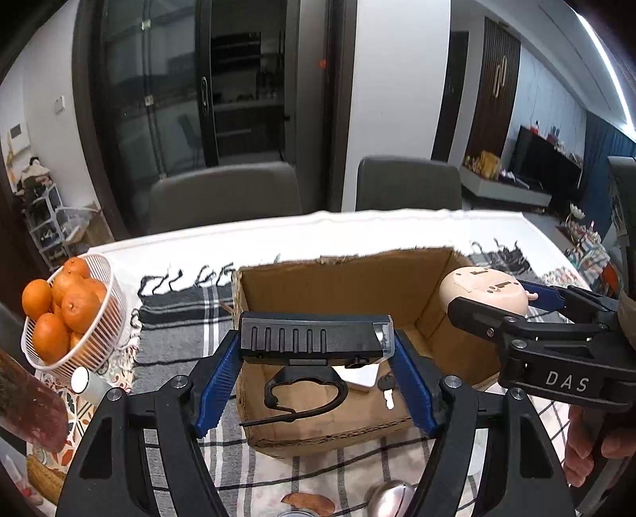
more distant of the black flashlight seen at [314, 338] / the cardboard box seen at [342, 286] = the cardboard box
more distant of pixel [207, 158] / pixel [500, 170] = pixel [500, 170]
more distant of pixel [365, 371] / pixel [266, 146] = pixel [266, 146]
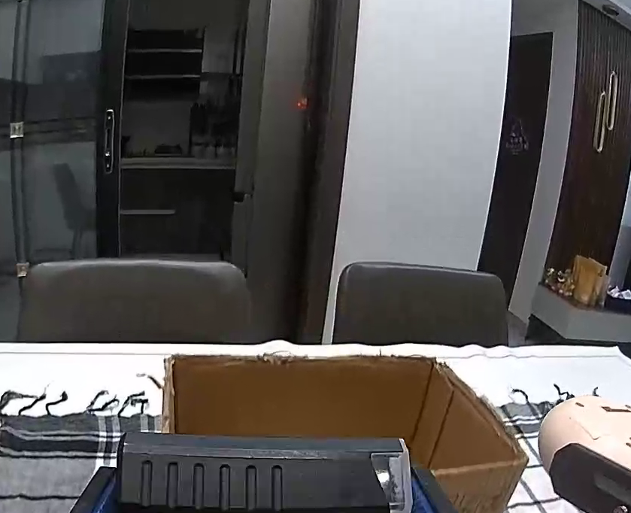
more distant of pixel [131, 440] / the open cardboard box seen at [464, 420] = the open cardboard box seen at [464, 420]
more distant of pixel [103, 324] / pixel [251, 393] = pixel [103, 324]
more distant of pixel [353, 379] / pixel [626, 215] = pixel [626, 215]
